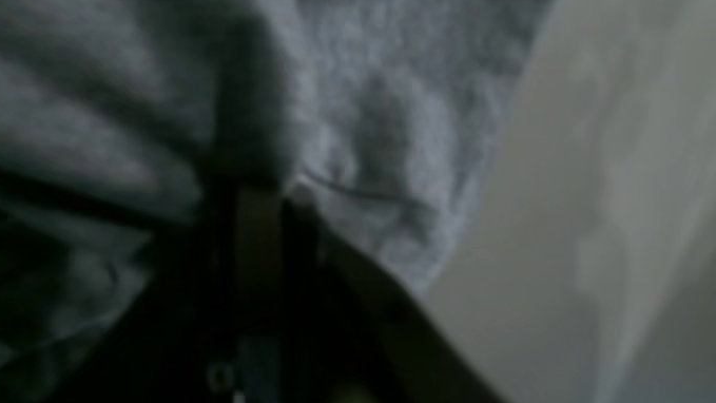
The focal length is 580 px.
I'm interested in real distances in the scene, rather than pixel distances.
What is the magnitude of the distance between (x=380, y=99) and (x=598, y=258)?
0.181 meters

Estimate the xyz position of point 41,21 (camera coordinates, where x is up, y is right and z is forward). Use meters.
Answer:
(0.037, -0.066, 0.117)

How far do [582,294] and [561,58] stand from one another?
0.389 ft

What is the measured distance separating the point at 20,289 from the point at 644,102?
286 mm

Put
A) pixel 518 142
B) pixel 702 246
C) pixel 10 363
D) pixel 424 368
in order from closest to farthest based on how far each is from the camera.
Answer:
pixel 424 368
pixel 10 363
pixel 518 142
pixel 702 246

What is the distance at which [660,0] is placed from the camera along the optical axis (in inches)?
11.62

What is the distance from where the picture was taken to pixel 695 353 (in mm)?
383

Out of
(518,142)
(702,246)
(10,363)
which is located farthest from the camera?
(702,246)

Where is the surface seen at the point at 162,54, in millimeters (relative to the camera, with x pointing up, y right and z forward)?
(33, -44, 130)

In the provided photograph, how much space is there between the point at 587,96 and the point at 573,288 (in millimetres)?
92

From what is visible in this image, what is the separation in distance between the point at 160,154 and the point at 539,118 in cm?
17.7

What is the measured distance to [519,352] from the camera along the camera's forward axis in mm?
284

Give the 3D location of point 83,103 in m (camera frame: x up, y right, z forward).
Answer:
(0.021, -0.060, 0.123)

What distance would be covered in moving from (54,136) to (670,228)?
32.2 cm

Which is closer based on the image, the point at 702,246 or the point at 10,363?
the point at 10,363

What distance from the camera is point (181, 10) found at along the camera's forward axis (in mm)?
131

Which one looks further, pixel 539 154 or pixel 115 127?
pixel 539 154

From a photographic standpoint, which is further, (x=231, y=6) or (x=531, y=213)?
(x=531, y=213)

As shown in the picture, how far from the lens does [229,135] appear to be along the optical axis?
137mm

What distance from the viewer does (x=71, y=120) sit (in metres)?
0.122

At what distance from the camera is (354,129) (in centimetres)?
17.6

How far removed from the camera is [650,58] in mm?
299

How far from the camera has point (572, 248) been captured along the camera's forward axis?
0.960 ft
